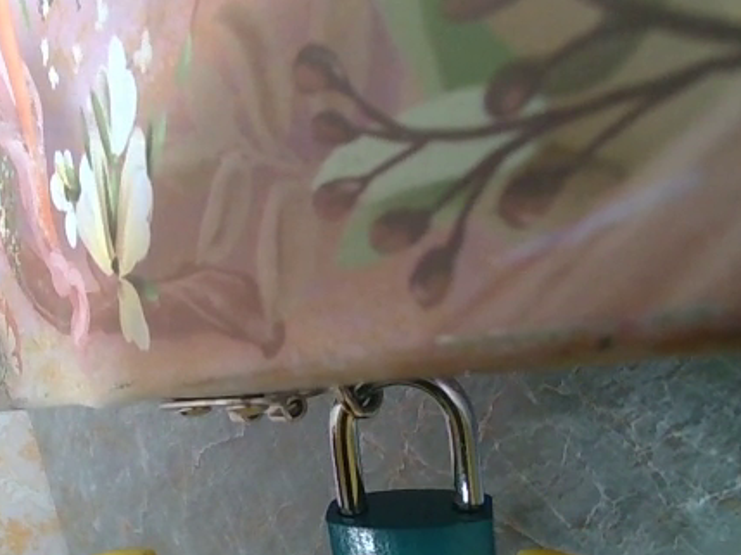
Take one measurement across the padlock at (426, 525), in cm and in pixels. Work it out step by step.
Real size: about 2.4 cm
Edge pixels: (331, 534), (493, 519)
Size in the image = sqrt((493 - 331)^2 + (534 - 519)^2) = 163 px
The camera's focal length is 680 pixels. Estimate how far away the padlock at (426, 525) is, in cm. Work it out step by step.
Depth = focal length * real size / size in the image = 680 * 2.4 / 163 = 10.0 cm
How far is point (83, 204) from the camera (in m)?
0.085
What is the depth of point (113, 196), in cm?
7.9
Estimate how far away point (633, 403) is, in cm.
12.2
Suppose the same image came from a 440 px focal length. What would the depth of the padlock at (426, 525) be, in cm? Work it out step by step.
Depth = focal length * real size / size in the image = 440 * 2.4 / 163 = 6.5 cm
